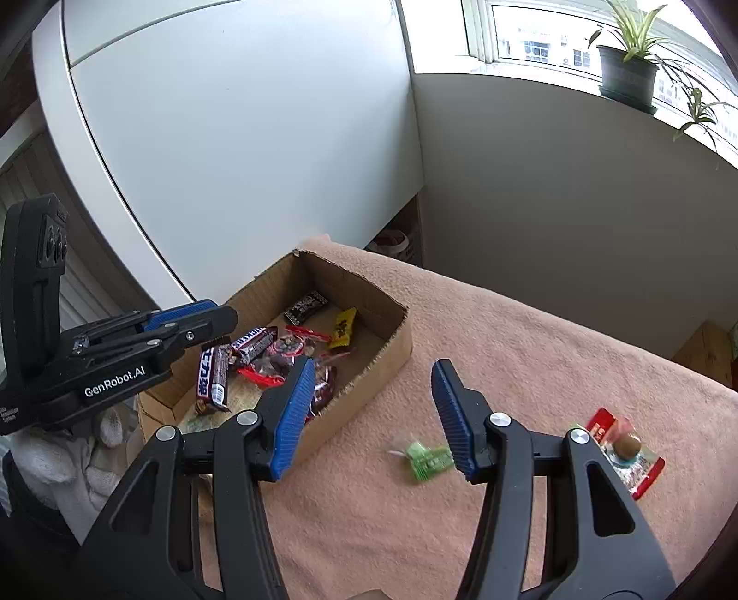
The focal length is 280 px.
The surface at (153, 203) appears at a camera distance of 23.2cm.
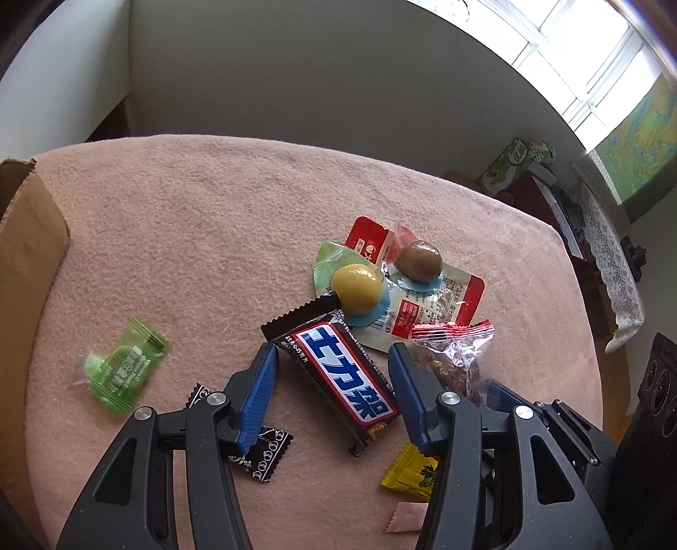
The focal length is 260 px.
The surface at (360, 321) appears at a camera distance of 14.0cm.
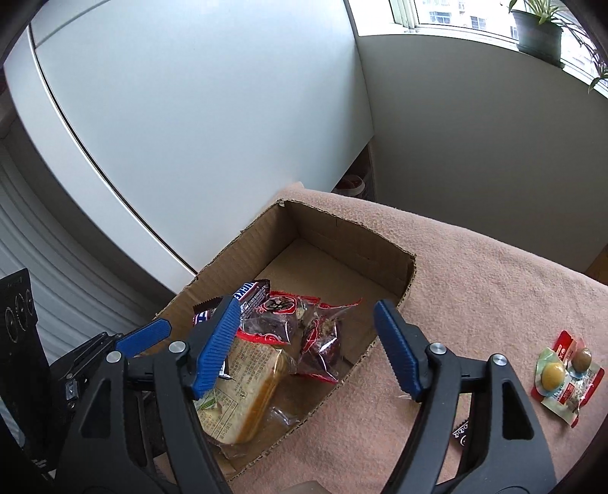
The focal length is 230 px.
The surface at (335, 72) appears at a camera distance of 42.1cm.
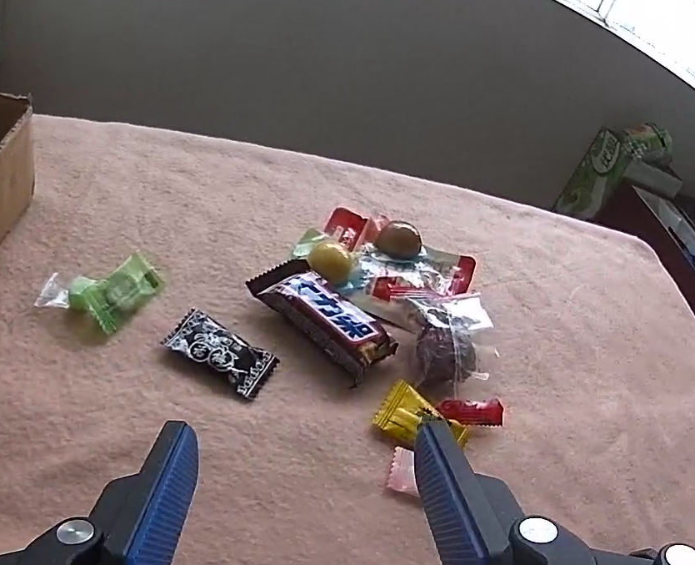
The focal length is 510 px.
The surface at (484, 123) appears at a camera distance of 89.7cm.
